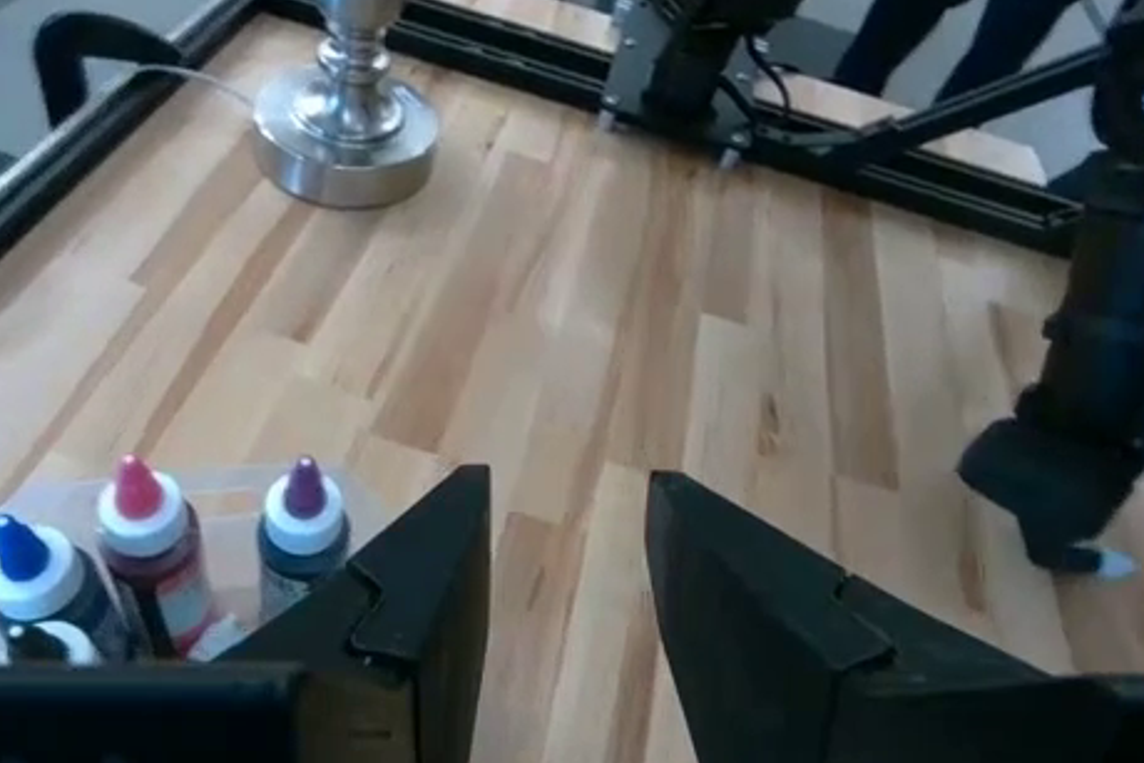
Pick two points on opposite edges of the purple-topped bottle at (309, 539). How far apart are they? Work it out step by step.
True size ≈ 3.1 cm
Edges: (259, 539), (346, 539)
Size in pixels = 346 − 259 = 87 px
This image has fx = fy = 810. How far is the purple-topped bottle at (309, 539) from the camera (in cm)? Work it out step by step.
Distance from the camera = focal length × true size ÷ size in pixels = 810 × 3.1 ÷ 87 = 28.9 cm
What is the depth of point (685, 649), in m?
0.092
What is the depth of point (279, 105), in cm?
55.9
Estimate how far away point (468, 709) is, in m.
0.087
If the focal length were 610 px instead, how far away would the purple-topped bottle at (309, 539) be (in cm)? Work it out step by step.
Distance from the camera = focal length × true size ÷ size in pixels = 610 × 3.1 ÷ 87 = 21.7 cm
